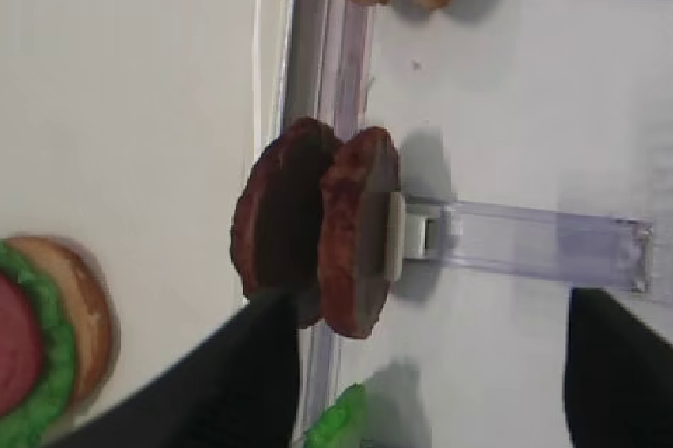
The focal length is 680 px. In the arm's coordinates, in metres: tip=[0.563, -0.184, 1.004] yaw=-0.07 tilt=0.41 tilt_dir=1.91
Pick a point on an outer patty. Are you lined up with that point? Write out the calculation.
Outer patty: pixel (10, 326)
Where the gripper would land: (504, 242)
Error right in the picture ≈ -0.241 m
Error up in the picture ≈ -0.043 m
Picture right, in the arm's axes = (cos(yaw), sin(yaw)) = (cos(-0.07), sin(-0.07)) = (0.998, -0.070)
Picture up, in the arm's axes = (-sin(yaw), cos(yaw)) = (0.070, 0.998)
Move = error right × picture right + error up × picture up = -0.241 × (0.998, -0.070) + (-0.043) × (0.070, 0.998) = (-0.244, -0.026) m
New position = tip + move = (0.563, -0.184) + (-0.244, -0.026) = (0.319, -0.210) m
Length of the move = √((-0.244)² + (-0.026)²) = 0.245 m
Lined up (within 0.02 m)? 0.245 ≥ 0.02, so no
